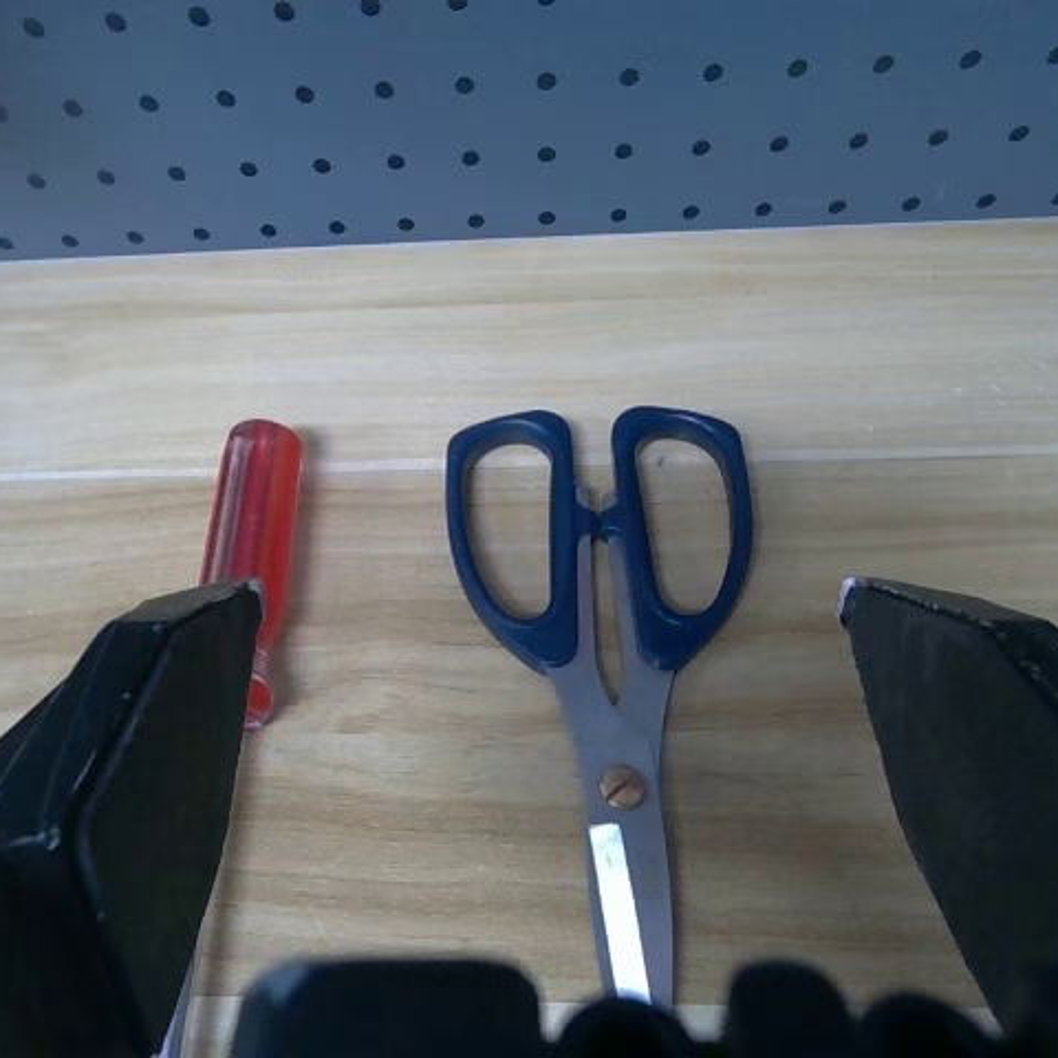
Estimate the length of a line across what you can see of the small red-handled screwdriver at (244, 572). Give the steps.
Real size ~ 2.3 cm
Edges: (203, 566), (292, 579)
Size in the image = sqrt((292 - 203)**2 + (579 - 566)**2) = 90 px
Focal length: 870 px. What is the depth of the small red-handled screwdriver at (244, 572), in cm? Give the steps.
Depth = focal length * real size / size in the image = 870 * 2.3 / 90 = 22.2 cm
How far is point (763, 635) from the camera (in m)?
0.21
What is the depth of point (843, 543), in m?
0.22
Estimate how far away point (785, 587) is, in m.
0.22
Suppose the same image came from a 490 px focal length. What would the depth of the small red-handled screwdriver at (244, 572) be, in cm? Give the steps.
Depth = focal length * real size / size in the image = 490 * 2.3 / 90 = 12.5 cm
